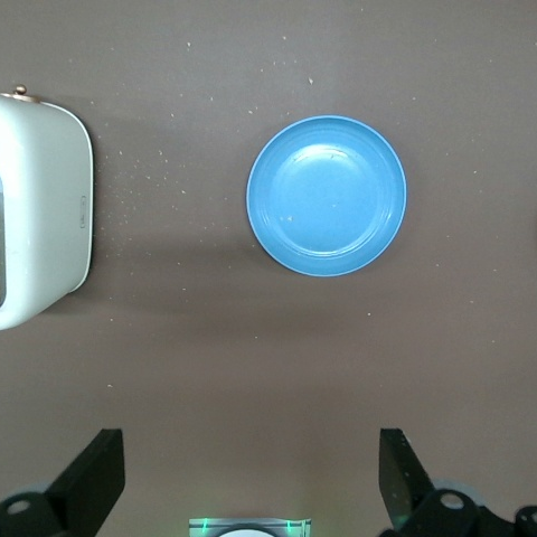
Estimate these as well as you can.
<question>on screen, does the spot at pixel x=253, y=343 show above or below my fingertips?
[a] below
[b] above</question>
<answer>[b] above</answer>
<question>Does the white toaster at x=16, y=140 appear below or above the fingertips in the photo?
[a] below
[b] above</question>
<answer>[b] above</answer>
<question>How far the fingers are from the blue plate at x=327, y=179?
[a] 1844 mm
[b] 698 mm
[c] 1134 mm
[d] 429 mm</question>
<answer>[d] 429 mm</answer>
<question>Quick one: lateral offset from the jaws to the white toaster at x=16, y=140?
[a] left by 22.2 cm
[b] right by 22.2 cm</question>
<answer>[a] left by 22.2 cm</answer>
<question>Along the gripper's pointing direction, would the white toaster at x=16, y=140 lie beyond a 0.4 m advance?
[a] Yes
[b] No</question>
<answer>[b] No</answer>
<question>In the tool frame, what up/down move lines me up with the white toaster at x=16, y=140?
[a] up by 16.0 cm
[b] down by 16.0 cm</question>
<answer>[a] up by 16.0 cm</answer>
